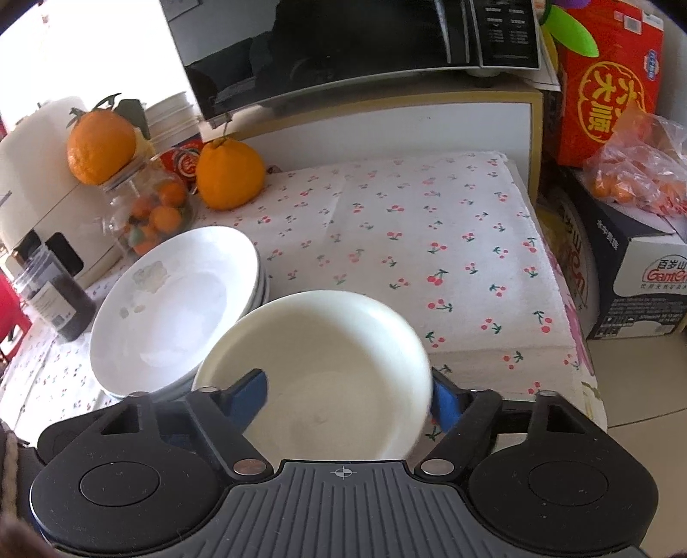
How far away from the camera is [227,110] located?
0.359 metres

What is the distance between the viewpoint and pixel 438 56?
0.275 m

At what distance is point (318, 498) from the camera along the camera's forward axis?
4.8 cm

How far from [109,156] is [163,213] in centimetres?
11.1

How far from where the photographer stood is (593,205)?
0.384 m

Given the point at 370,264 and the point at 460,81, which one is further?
the point at 460,81

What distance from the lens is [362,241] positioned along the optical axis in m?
0.290

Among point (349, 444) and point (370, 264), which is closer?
point (349, 444)

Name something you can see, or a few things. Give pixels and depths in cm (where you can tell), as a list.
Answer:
- plates (172, 309): 25.9 cm
- dark jar (56, 296)
- red box (610, 82)
- carton (636, 275)

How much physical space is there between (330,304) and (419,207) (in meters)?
0.197

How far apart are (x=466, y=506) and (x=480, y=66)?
1.294 feet

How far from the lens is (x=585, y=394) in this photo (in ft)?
0.473

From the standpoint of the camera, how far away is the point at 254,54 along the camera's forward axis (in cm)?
30.0

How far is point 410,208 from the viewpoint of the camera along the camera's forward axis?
31.1cm

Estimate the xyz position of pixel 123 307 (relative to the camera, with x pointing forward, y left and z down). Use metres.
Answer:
(0.255, 0.213, 0.011)

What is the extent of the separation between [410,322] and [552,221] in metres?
0.501

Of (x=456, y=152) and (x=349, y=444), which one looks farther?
(x=456, y=152)

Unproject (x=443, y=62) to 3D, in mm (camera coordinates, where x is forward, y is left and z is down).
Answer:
(279, -111, -266)
